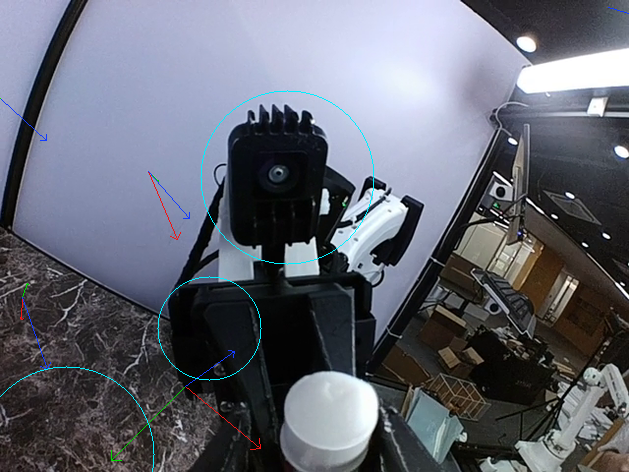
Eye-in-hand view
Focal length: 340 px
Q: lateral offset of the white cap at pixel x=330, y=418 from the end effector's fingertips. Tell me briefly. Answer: 0.003 m to the right, more or less.
